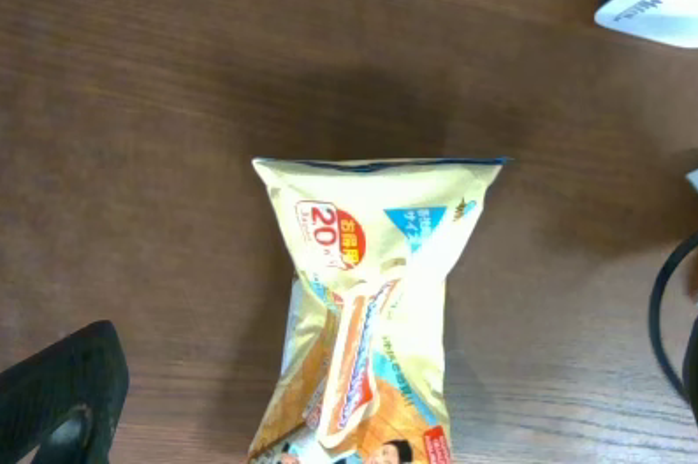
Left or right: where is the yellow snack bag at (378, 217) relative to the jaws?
left
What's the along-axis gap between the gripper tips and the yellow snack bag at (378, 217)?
approx. 17.0 centimeters
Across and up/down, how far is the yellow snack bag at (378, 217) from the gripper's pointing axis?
1.5 centimeters left / 8.4 centimeters down
